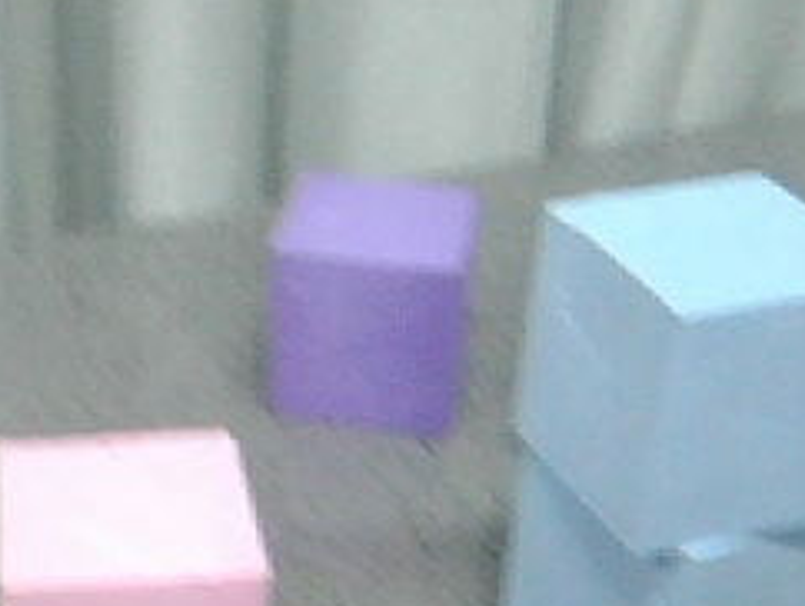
teleop here, will the lilac cube at (370, 251) fit between the pads at 0.03 m open? Reply YES or NO.
NO.
